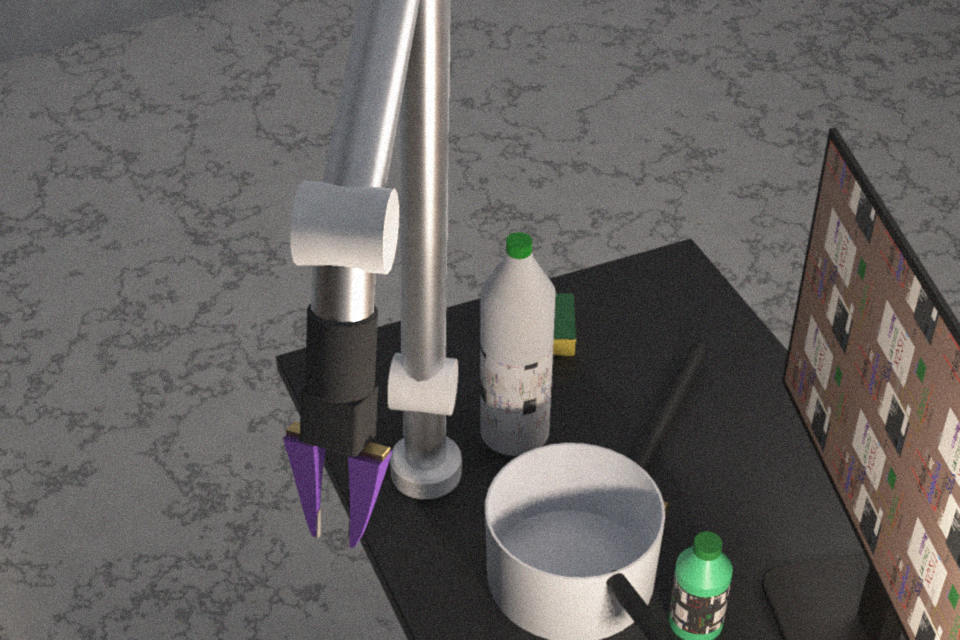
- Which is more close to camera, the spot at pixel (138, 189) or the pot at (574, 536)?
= pot at (574, 536)
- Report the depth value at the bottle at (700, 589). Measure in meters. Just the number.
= 1.63
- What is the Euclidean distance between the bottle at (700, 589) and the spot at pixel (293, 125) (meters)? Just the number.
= 2.39
